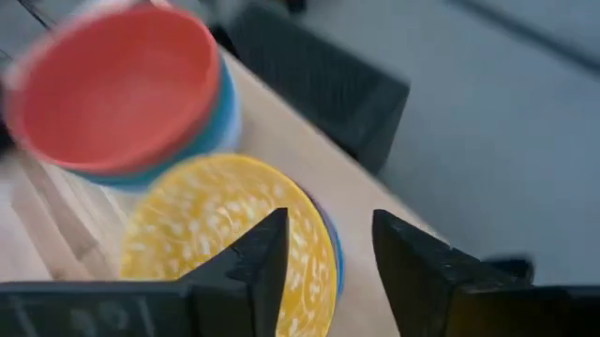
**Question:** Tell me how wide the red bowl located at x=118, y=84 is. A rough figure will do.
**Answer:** Around 14 cm

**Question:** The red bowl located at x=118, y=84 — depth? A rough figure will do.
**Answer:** Around 26 cm

